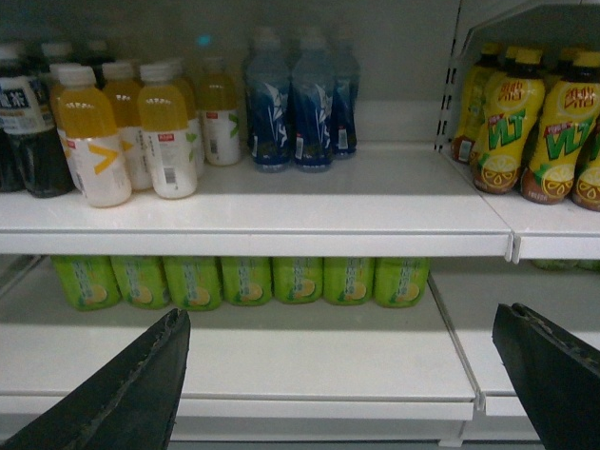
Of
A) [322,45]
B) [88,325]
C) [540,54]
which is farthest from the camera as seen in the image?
[88,325]

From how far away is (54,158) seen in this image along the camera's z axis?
0.570 meters

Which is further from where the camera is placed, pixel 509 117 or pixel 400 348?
pixel 400 348

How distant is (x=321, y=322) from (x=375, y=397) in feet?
0.559

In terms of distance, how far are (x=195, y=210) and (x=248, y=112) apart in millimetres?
215

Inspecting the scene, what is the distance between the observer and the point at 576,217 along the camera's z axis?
51.9 centimetres

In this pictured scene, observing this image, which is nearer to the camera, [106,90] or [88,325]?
[106,90]

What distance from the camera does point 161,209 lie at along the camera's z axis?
54.3 cm

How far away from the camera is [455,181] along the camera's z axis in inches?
24.83

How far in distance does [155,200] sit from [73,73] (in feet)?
0.617

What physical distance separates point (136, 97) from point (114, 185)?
0.427ft

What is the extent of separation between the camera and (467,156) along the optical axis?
0.692 meters

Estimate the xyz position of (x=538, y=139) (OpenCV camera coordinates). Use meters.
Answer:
(0.338, -0.121, 0.533)

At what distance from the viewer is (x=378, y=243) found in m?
0.490

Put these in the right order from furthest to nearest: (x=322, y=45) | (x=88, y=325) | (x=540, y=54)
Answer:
(x=88, y=325) > (x=322, y=45) > (x=540, y=54)

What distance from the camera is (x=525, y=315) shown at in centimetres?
9.3

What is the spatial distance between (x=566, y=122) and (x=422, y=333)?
1.317 feet

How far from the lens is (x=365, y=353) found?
2.113 ft

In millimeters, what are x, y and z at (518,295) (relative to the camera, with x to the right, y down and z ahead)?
(444, 143, 760)

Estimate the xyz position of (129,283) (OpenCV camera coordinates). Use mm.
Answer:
(-315, 109, 706)

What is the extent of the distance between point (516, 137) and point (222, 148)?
1.533ft

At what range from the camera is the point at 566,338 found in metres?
0.082

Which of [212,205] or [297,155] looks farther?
[297,155]
